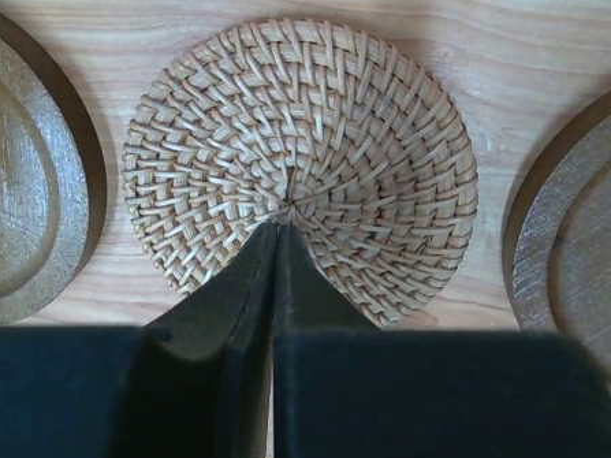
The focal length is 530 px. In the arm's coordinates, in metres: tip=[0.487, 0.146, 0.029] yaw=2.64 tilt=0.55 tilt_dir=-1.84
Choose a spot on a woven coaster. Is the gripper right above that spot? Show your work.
Woven coaster: at (305, 118)
Where the gripper would land: (279, 234)
Offset right in the image ≈ 0.007 m
Offset up in the image ≈ 0.033 m
Image right, in the arm's axes = (cos(yaw), sin(yaw)) = (cos(2.64), sin(2.64)) = (-0.877, 0.481)
Image up, in the arm's axes = (-sin(yaw), cos(yaw)) = (-0.481, -0.877)
Move = offset right × image right + offset up × image up = 0.007 × (-0.877, 0.481) + 0.033 × (-0.481, -0.877) = (-0.022, -0.026) m
Target = tip + move = (0.487, 0.146) + (-0.022, -0.026) = (0.465, 0.120) m
Distance to move = √((-0.022)² + (-0.026)²) = 0.034 m
Lined up (within 0.02 m)? 0.034 ≥ 0.02, so no
